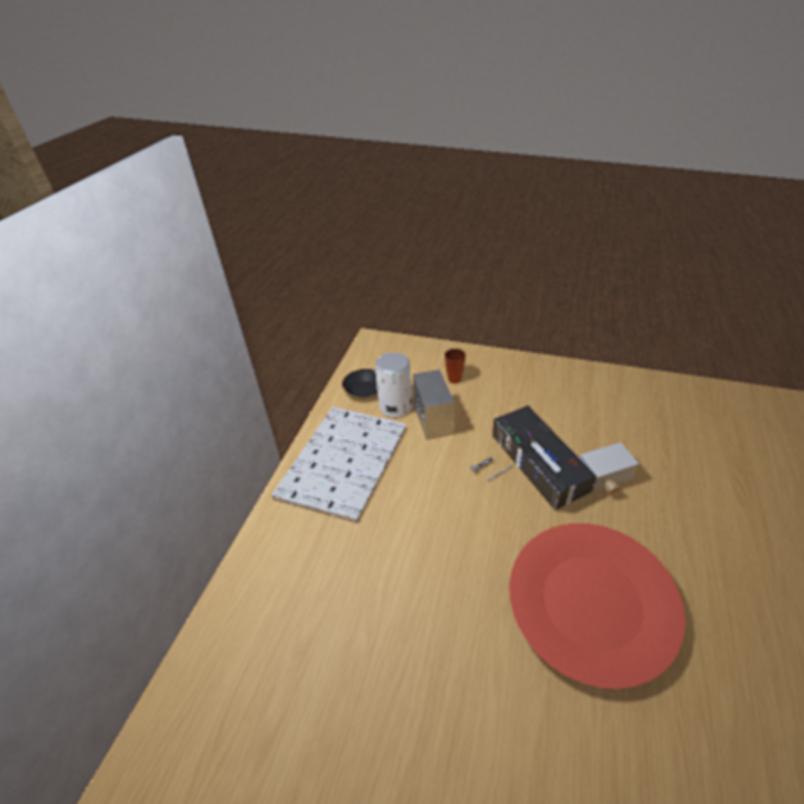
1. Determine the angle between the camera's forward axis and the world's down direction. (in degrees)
47°.
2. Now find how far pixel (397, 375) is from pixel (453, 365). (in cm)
15.5 cm.
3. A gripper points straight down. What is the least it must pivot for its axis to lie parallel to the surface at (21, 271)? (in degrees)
0°.
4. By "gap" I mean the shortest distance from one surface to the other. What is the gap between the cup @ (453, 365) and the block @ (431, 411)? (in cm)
5.5 cm.
